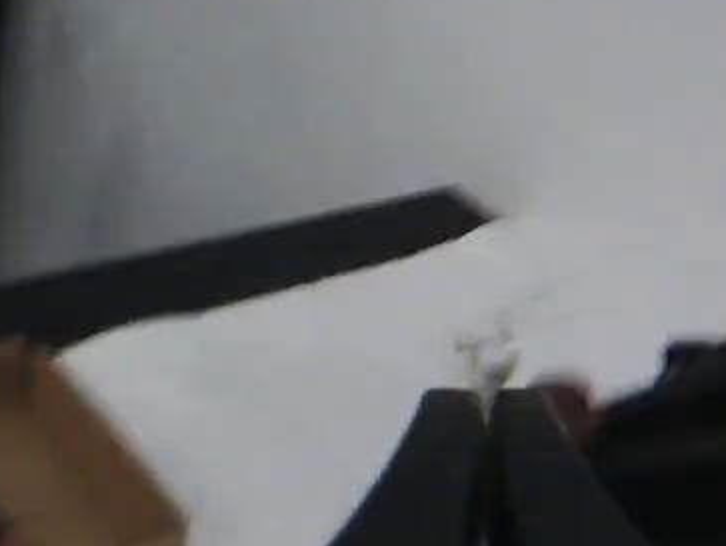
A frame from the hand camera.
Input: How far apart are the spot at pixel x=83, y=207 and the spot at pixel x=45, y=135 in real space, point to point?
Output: 10.0 centimeters.
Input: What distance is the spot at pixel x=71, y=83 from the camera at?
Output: 117.8 centimeters.
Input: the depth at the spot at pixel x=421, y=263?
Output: 90.2 centimeters.
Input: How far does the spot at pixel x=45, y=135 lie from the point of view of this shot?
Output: 123.7 centimeters.
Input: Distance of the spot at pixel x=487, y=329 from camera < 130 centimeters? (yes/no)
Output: Yes.
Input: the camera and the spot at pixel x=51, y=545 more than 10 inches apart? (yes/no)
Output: Yes.
